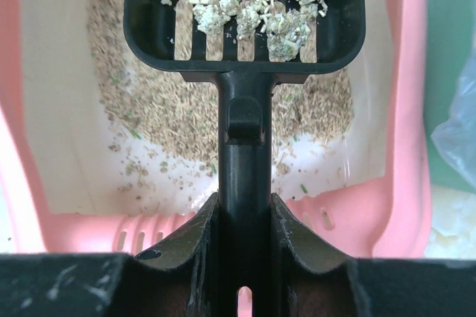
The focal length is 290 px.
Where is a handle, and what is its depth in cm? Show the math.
Pixel: (244, 87)
Edges: (240, 287), (246, 73)
Span in the image = √((246 - 240)² + (287 - 73)²) = 214 px
Real span ≈ 8.8 cm
Depth = focal length × real span / span in the image = 290 × 8.8 / 214 = 11.9 cm
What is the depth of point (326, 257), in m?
0.07
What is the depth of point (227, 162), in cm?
11.8
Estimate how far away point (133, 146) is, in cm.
27.2
